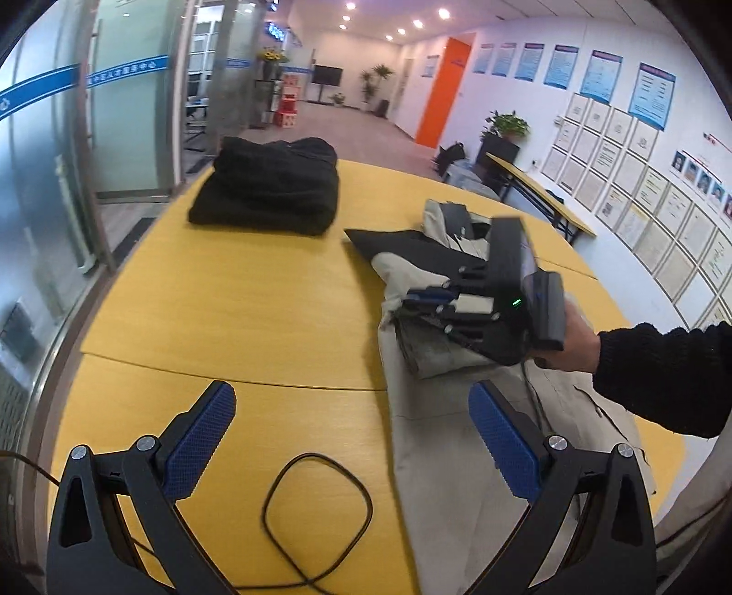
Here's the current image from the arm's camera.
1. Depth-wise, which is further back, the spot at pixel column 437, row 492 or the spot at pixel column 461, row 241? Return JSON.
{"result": "spot at pixel column 461, row 241"}
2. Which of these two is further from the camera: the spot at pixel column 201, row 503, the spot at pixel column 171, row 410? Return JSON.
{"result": "spot at pixel column 171, row 410"}
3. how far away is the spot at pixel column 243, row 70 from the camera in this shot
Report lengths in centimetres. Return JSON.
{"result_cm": 250.0}
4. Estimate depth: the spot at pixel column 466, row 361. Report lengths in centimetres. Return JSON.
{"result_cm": 30.2}
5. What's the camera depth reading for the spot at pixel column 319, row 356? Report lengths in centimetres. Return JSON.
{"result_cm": 30.8}
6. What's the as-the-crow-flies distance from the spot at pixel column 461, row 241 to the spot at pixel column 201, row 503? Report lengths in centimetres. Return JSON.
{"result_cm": 61.8}
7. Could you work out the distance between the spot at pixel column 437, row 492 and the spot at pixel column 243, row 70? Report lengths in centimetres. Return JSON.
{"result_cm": 413.4}
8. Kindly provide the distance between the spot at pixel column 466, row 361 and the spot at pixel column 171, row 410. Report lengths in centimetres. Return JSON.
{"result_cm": 32.0}
